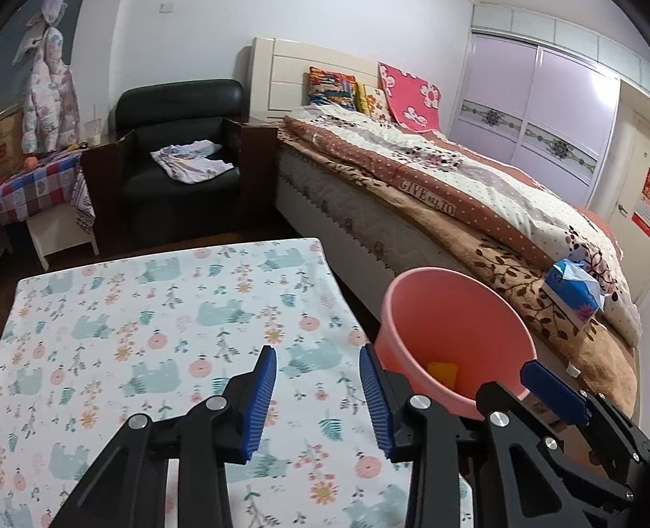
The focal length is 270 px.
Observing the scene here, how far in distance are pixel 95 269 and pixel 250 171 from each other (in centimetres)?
98.2

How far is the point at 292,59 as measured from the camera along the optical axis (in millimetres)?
1404

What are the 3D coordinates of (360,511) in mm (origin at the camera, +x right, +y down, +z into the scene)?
(29, 186, 139)

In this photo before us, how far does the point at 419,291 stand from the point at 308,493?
290 mm

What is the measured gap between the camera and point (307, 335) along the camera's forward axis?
28.3 centimetres

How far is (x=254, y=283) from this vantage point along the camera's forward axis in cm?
33.4

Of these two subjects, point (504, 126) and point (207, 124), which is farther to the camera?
point (504, 126)

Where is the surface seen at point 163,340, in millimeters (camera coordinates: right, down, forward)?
(-171, 78, 240)

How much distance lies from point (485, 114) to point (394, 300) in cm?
299.8

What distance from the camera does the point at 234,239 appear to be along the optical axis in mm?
1262

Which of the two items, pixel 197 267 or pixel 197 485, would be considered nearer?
pixel 197 485

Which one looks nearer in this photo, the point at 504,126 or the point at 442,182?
the point at 442,182

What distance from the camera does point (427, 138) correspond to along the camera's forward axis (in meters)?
1.784

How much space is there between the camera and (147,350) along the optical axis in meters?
0.225

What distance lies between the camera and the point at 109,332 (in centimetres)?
22.7

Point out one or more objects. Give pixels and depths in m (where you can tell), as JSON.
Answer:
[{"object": "checked side table", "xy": [23, 193]}, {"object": "black armchair", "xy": [176, 162], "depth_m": 1.004}, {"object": "floral cloth", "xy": [146, 320], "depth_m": 0.254}, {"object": "blue tissue pack", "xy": [574, 290]}, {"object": "bed", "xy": [453, 197], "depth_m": 0.597}, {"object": "pink bucket", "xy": [457, 320], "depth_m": 0.380}]

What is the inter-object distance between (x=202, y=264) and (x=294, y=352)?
181mm

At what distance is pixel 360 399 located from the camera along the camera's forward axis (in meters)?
0.228
